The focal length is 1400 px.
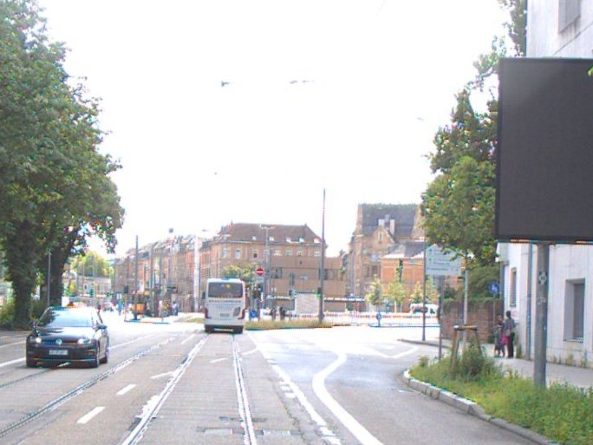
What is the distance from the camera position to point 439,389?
28.0m

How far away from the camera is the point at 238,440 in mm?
16706

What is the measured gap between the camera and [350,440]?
56.9ft

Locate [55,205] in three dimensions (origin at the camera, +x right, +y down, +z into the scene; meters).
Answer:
(-12.63, -0.86, 73.00)

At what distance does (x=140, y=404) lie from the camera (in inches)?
882

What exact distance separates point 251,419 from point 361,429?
7.09 ft

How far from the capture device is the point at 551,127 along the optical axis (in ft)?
81.9

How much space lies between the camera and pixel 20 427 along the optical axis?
1783cm

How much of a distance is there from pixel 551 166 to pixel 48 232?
55425mm

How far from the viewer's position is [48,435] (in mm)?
16389

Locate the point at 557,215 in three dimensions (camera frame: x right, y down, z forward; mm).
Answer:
(4593, -108, 24894)

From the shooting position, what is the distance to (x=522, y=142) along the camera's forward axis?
984 inches

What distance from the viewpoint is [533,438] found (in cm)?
1937

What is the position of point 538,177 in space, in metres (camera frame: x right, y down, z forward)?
(4.27, -0.75, 24.95)
